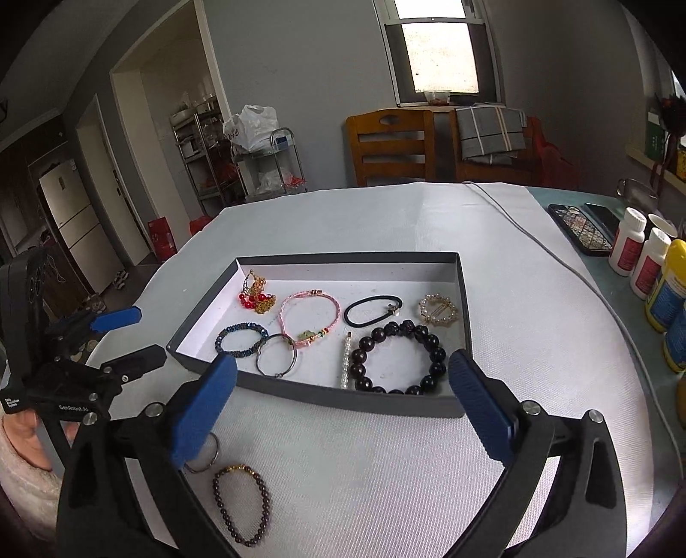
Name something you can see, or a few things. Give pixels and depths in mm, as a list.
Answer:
- metal shelf rack [202, 150]: 1998 mm

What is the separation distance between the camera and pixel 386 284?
1.002ft

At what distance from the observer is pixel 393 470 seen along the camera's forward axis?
15.1 centimetres

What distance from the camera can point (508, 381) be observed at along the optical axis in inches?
7.10

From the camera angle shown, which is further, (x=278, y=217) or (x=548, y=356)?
(x=278, y=217)

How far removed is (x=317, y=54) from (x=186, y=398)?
139.6cm

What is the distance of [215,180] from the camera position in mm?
2144

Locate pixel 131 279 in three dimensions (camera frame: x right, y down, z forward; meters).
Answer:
(-2.337, -0.023, 2.290)

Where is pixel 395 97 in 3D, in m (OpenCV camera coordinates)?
(0.263, -0.863, 1.001)

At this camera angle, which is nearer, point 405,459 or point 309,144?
point 405,459

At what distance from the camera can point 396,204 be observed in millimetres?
483

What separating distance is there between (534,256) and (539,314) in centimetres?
11.2

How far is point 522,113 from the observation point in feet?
2.350

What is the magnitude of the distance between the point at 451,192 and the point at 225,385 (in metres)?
0.520

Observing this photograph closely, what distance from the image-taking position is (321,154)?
124.3cm

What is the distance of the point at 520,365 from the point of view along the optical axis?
187mm

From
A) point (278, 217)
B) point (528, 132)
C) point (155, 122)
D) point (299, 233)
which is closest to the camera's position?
point (299, 233)

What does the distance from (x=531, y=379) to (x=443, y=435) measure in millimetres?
94
